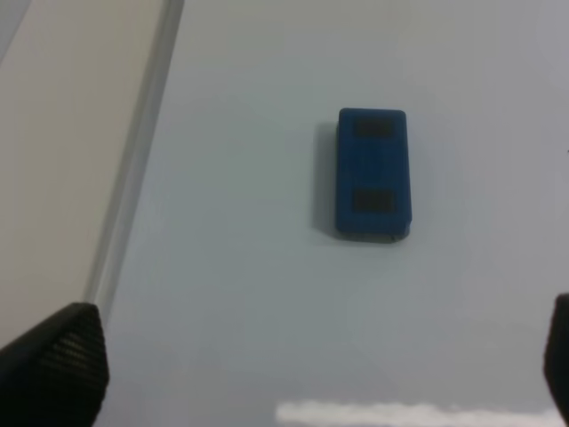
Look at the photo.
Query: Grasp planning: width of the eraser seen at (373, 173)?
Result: around 5.7 cm
